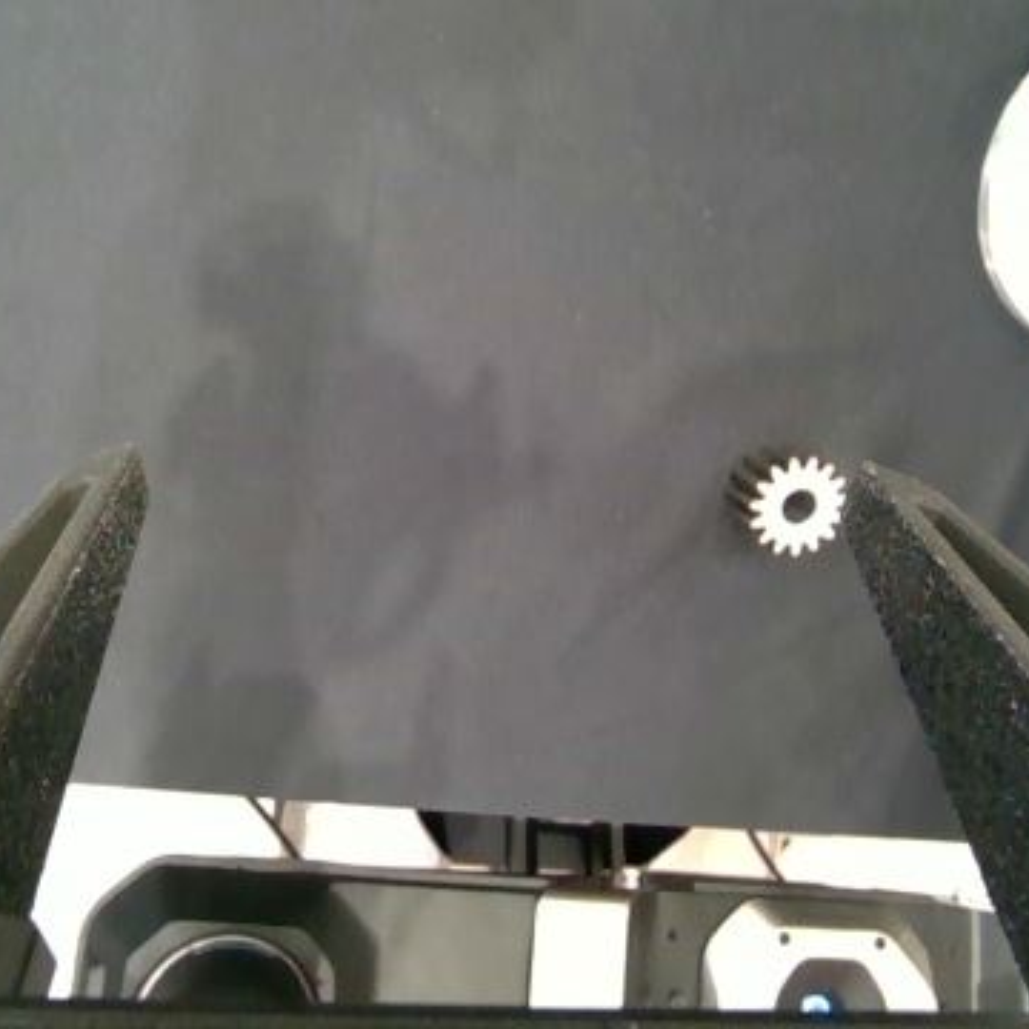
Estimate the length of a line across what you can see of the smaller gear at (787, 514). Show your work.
Real size ~ 3.9 cm
Edge pixels: (787, 458), (787, 553)
Size in pixels = 553 - 458 = 95 px
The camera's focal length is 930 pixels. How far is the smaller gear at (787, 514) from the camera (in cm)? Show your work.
Distance from the camera = focal length * real size / size in pixels = 930 * 3.9 / 95 = 38.2 cm
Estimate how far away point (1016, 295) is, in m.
0.381
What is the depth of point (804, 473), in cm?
37.4
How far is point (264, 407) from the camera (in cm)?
36.8
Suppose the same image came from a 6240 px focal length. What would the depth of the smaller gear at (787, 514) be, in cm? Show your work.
Distance from the camera = focal length * real size / size in pixels = 6240 * 3.9 / 95 = 256.2 cm
